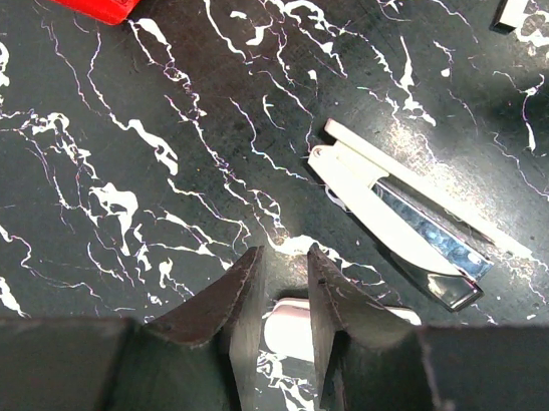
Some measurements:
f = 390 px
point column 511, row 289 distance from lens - 268 mm
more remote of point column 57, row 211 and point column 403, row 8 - point column 57, row 211
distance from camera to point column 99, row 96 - 297 mm
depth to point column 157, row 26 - 286 mm
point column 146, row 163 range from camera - 297 mm
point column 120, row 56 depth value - 292 mm
